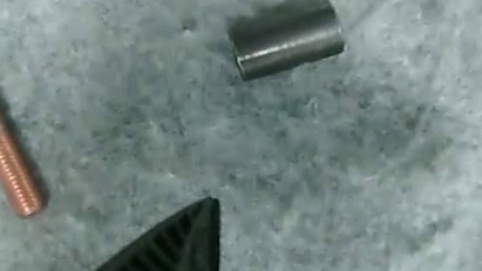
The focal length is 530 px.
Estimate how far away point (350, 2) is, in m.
0.175
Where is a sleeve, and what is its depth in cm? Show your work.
Pixel: (286, 38)
Edges: (234, 52), (338, 20)
Span in the image = sqrt((338 - 234)^2 + (52 - 20)^2) = 109 px
Real span ≈ 3.3 cm
Distance = focal length * real span / span in the image = 530 * 3.3 / 109 = 16.0 cm
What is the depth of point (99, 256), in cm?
16.0
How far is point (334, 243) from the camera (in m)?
0.158
